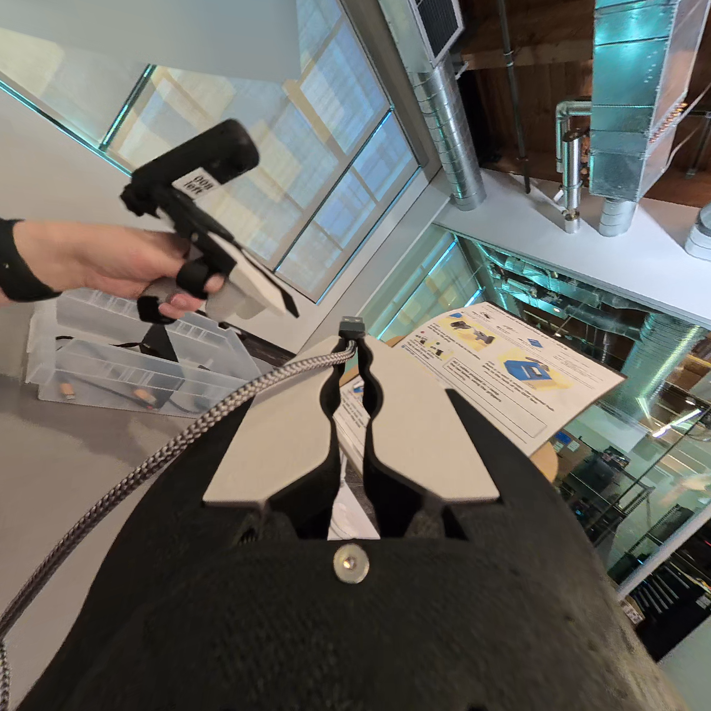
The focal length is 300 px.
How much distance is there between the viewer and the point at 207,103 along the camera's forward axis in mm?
2216

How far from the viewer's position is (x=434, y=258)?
14.983 ft

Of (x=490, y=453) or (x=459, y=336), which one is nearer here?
(x=490, y=453)

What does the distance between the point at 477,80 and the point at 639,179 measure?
1.917 metres

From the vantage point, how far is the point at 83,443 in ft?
1.128

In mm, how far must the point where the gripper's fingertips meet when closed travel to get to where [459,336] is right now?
447

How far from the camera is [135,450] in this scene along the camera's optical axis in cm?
38.2

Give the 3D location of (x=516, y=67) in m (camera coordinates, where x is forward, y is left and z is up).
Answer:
(2.541, -1.368, 2.453)

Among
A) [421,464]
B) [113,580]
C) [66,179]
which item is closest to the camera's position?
[113,580]

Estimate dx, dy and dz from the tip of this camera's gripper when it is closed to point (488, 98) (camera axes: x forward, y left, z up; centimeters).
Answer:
(280.1, -131.6, 253.0)

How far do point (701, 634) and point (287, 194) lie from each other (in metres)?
5.885

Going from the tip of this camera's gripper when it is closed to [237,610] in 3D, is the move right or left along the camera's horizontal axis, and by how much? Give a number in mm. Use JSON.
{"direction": "left", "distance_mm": 16}

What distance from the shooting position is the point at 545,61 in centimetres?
205.7

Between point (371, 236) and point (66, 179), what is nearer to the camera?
point (66, 179)

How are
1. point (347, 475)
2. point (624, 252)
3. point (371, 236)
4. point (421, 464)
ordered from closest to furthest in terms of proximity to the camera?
point (421, 464) → point (347, 475) → point (624, 252) → point (371, 236)

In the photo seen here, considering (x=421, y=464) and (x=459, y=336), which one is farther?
(x=459, y=336)

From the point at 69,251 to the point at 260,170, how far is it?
2935mm

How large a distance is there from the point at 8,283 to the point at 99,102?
2.709 m

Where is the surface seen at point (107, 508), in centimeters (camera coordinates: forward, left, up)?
(8.4, 7.0, -4.3)

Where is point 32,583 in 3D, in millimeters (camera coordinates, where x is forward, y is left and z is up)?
(87, 94, -66)

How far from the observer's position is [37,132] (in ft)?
5.963

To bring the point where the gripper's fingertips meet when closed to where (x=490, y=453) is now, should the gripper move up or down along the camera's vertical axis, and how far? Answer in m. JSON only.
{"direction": "down", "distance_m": 0.031}

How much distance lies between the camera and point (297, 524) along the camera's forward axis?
2.85 inches

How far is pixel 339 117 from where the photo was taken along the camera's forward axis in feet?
9.059

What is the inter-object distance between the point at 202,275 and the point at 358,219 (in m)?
3.568

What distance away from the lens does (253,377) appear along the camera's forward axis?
57.3 cm

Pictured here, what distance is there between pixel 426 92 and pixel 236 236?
1.988 metres
